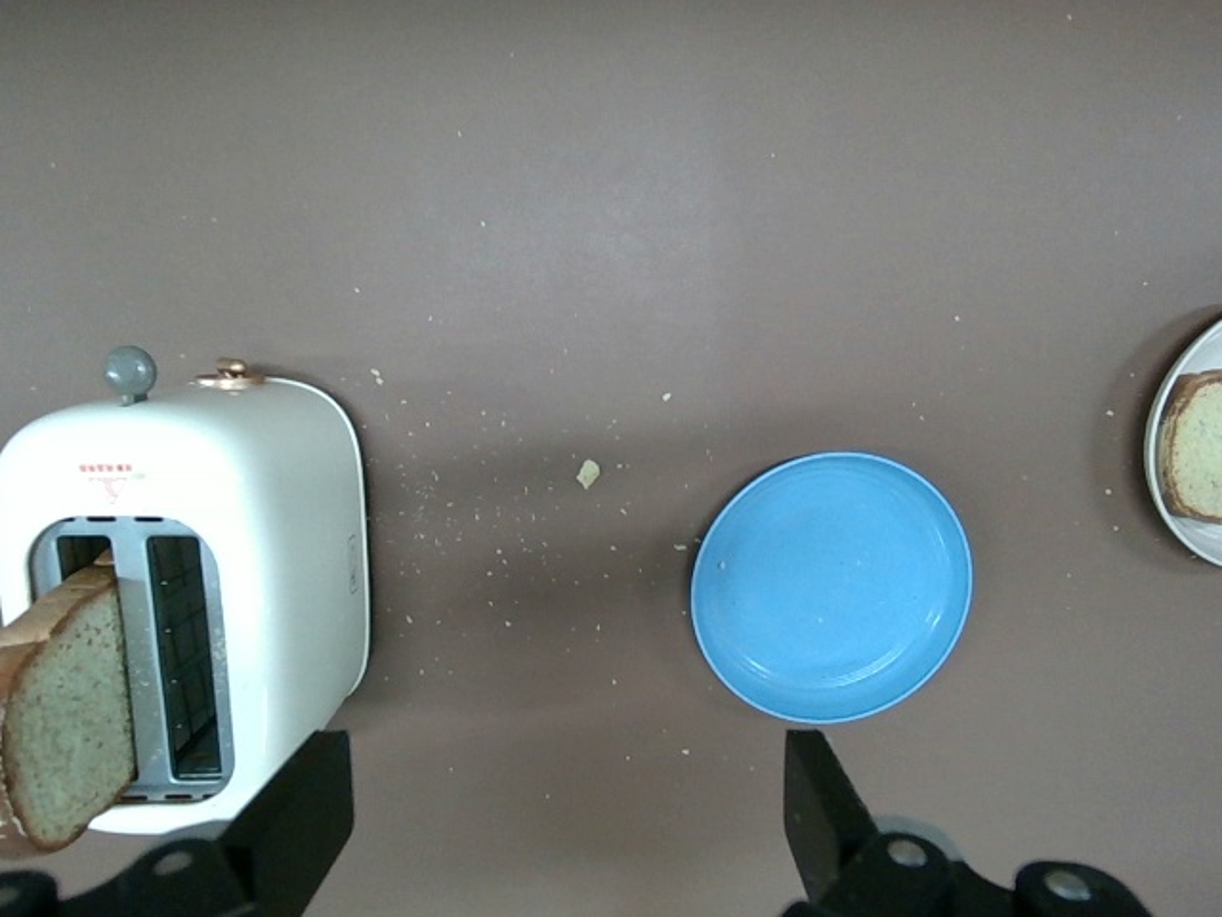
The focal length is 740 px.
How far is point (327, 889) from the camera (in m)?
0.568
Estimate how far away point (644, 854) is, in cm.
57.2
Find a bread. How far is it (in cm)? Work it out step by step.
Pixel: (65, 705)
Edge pixels: (67, 577), (67, 843)
Size in the image = 843 - 577 = 266 px
Physical size ≈ 11.7 cm
Distance from the camera = focal length × physical size / size in the image = 740 × 11.7 / 266 = 32.5 cm
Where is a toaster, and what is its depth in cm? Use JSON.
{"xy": [218, 486], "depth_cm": 34.5}
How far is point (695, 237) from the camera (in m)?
0.485
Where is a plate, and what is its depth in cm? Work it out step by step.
Pixel: (833, 572)
Edge pixels: (692, 588), (970, 588)
Size in the image = 970 - 692 = 278 px
Physical size ≈ 19.7 cm
Distance from the camera = focal length × physical size / size in the image = 740 × 19.7 / 278 = 52.4 cm
